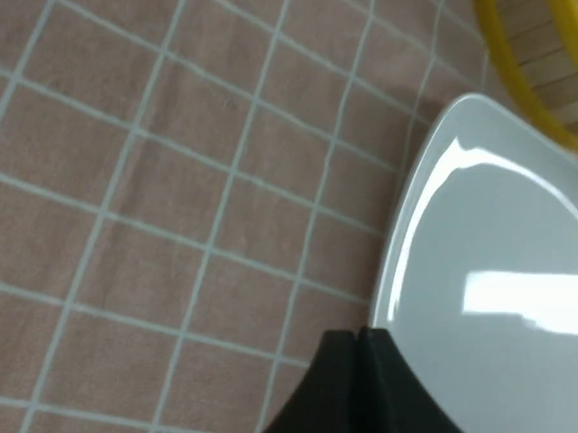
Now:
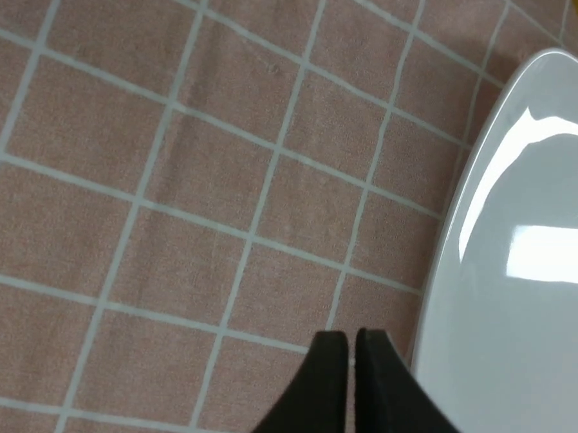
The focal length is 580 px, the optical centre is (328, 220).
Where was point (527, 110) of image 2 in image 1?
[453, 142]
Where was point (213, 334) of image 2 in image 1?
[174, 337]
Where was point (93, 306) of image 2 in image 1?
[60, 307]
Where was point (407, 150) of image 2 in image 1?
[349, 177]
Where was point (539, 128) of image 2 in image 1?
[465, 157]
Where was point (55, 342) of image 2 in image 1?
[22, 340]
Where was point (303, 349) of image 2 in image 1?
[261, 352]
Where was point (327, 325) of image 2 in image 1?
[283, 331]
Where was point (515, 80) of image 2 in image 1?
[441, 118]
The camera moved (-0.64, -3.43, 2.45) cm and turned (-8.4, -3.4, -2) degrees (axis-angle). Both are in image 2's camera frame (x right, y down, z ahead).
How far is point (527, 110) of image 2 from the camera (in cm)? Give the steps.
Same point in image 1: (453, 142)
Lens distortion: small
With the camera's turn undone = (453, 142) rotated by (8.4, 3.4, 2) degrees = (498, 56)
Shift in y = 56 − 110 = -54 px
Pixels from centre = 56 − 220 = -164 px
Depth = (focal length × move down − pixels from centre × move ahead) ÷ shift = (580 × (-3.43) − (-164) × 2.45) ÷ (-54) = (-1989.4 − (-401.8)) ÷ (-54) = -1587.6 ÷ (-54) = 29.4 cm
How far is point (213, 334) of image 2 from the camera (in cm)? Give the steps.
Same point in image 1: (174, 337)
Lens distortion: small
With the camera's turn undone = (174, 337) rotated by (8.4, 3.4, 2) degrees = (210, 245)
Shift in y = 245 − 334 = -89 px
Pixels from centre = 245 − 220 = 25 px
Depth = (focal length × move down − pixels from centre × move ahead) ÷ shift = (580 × (-3.43) − 25 × 2.45) ÷ (-89) = (-1989.4 − 61.25) ÷ (-89) = -2050.65 ÷ (-89) = 23.0 cm
